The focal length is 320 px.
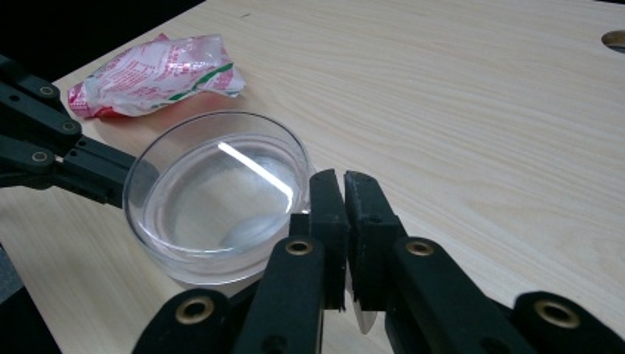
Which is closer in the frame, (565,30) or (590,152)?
(590,152)

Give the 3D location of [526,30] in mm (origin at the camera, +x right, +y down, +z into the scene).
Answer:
(244, -166, 361)

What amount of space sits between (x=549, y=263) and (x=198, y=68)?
1.049ft

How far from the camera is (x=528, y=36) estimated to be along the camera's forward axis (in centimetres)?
35.4

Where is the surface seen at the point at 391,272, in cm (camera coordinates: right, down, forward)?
(1.8, 2.2, 7.2)

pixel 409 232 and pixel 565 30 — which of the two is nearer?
pixel 409 232

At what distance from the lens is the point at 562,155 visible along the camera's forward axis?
246 mm

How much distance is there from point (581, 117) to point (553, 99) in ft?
0.09

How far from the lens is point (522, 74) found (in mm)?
313

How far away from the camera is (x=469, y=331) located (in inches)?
1.91

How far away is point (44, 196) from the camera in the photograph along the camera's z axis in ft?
0.94

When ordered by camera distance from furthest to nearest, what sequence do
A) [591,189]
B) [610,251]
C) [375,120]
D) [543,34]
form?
1. [543,34]
2. [375,120]
3. [591,189]
4. [610,251]

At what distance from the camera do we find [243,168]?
6.20 inches

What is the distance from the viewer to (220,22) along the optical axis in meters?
0.47

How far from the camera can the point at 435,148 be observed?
10.50 inches

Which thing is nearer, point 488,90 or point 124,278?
point 124,278

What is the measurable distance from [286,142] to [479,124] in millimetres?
206

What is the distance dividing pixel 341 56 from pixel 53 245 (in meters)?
0.33

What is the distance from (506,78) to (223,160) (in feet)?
0.96

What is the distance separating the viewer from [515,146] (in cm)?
25.7

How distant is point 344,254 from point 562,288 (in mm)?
184

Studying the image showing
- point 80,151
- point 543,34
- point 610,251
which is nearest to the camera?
point 80,151

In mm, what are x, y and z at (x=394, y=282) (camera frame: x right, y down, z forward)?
(19, 24, 72)
